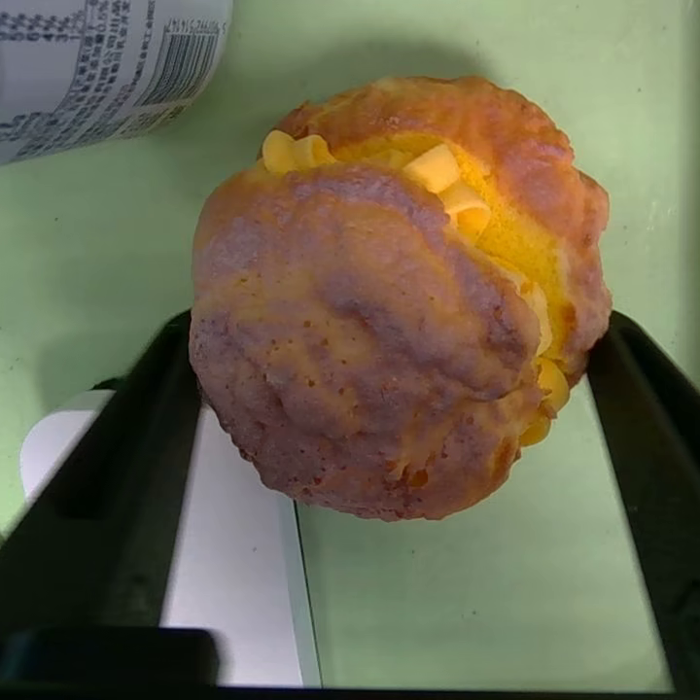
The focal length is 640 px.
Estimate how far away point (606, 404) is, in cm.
11.1
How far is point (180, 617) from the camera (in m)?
0.15
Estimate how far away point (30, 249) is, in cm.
15.4
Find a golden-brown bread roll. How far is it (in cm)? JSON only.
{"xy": [401, 309], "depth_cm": 9.0}
